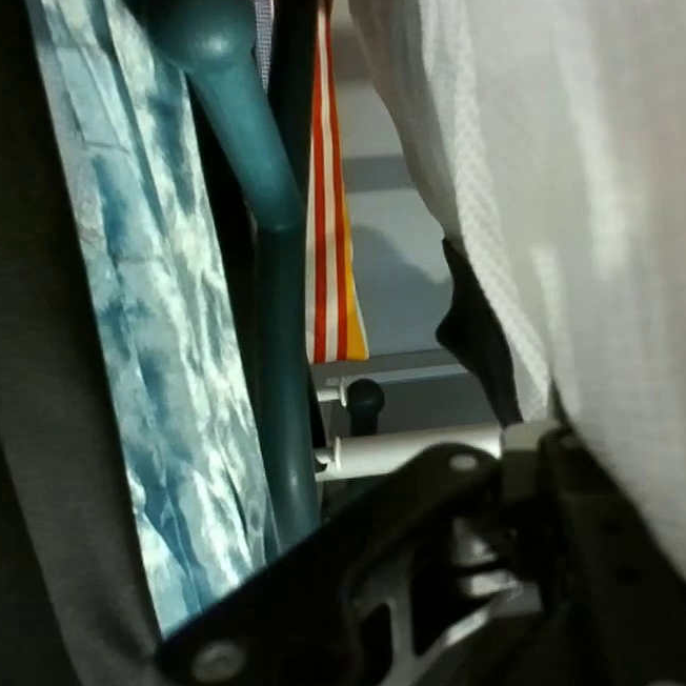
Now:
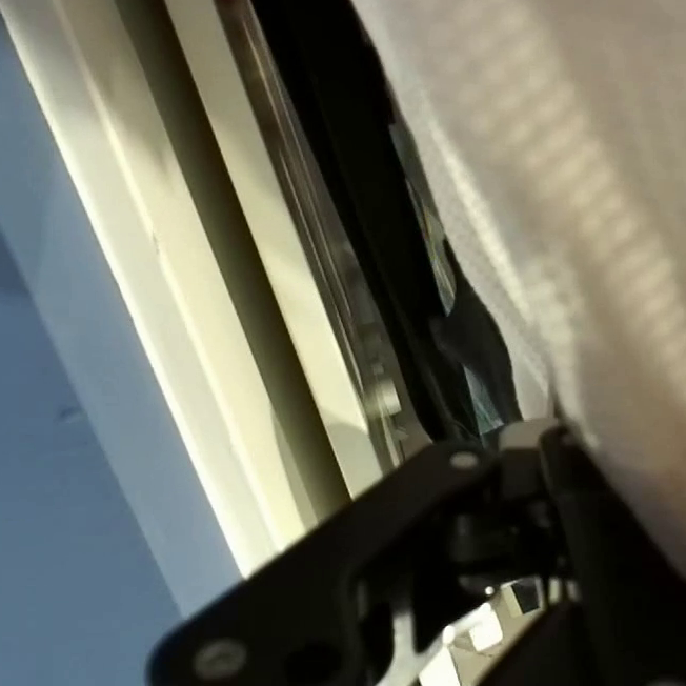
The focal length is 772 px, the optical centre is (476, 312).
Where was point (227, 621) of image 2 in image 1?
on the gripper
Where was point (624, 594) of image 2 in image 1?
on the gripper
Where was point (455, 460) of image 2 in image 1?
on the gripper
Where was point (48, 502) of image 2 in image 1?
out of view
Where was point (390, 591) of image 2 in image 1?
on the gripper
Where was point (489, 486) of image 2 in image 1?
on the gripper
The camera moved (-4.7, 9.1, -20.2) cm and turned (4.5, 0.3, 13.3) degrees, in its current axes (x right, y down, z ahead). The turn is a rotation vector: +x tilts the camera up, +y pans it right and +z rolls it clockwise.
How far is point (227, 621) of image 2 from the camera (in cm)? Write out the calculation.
Same point in image 1: it moves with the camera, so can't triangulate
Depth ≈ 8.7 cm
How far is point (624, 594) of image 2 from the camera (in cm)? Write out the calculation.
Same point in image 1: it moves with the camera, so can't triangulate
Depth ≈ 8.3 cm
